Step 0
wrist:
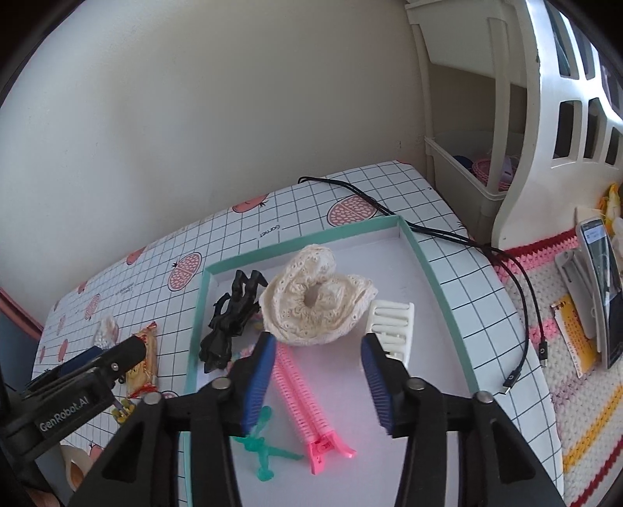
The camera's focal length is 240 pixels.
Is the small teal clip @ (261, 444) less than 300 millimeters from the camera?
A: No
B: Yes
B
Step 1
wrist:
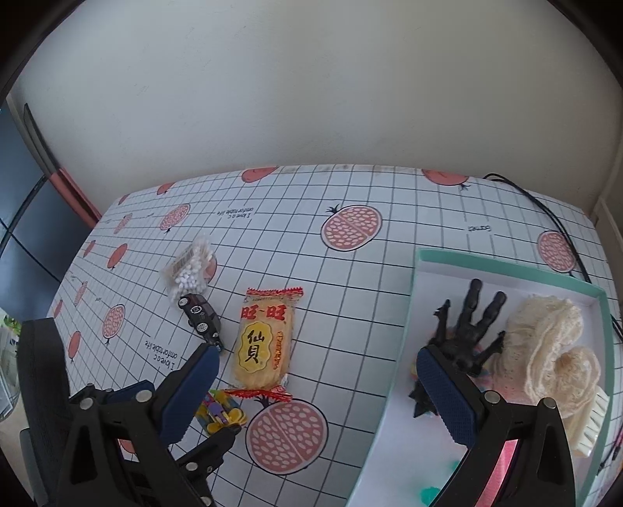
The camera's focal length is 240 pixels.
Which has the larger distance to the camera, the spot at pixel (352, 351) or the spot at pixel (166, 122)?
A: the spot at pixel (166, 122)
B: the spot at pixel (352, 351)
A
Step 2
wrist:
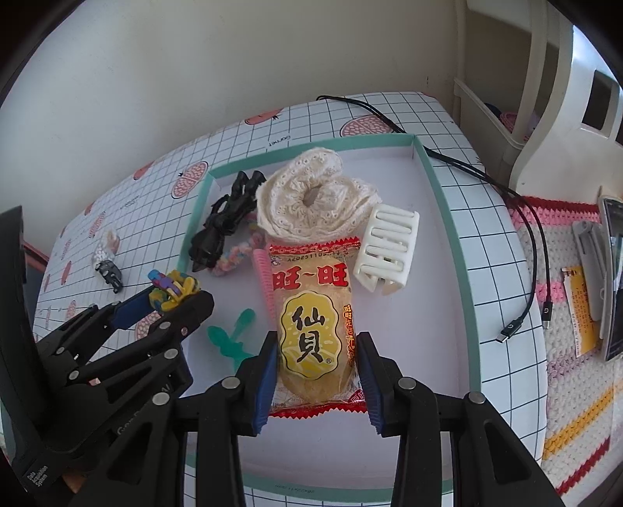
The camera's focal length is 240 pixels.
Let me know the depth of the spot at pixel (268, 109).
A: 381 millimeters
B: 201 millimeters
A
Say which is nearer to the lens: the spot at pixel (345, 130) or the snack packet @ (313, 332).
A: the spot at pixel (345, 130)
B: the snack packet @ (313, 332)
B
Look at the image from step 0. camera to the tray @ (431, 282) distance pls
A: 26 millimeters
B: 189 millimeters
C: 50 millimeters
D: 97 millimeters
B
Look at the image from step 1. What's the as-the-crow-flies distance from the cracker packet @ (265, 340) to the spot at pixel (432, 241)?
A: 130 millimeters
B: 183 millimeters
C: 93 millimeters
B
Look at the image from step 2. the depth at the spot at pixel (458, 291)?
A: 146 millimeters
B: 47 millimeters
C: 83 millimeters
A
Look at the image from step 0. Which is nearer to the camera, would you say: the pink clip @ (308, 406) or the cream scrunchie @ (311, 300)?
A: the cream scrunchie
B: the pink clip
B
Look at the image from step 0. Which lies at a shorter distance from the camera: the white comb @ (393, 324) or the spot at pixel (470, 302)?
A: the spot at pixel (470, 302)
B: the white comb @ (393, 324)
B
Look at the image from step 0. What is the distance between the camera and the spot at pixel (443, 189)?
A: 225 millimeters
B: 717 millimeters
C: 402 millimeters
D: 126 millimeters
C
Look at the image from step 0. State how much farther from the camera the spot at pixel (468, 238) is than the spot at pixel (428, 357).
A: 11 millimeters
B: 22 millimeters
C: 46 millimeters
C
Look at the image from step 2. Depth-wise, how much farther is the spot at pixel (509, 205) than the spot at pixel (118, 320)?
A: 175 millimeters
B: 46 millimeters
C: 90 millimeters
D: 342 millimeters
B
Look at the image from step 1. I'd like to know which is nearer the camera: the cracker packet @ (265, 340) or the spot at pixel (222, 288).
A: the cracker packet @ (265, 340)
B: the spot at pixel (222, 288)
A
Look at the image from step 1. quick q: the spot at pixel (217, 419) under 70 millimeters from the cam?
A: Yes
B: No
B
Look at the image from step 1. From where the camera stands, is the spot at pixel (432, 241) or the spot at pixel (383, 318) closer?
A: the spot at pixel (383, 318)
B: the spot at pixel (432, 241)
A
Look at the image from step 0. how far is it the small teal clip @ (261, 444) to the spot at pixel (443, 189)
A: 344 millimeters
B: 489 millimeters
B
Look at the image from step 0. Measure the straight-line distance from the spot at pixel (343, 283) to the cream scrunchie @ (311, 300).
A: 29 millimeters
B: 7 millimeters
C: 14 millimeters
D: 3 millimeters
A
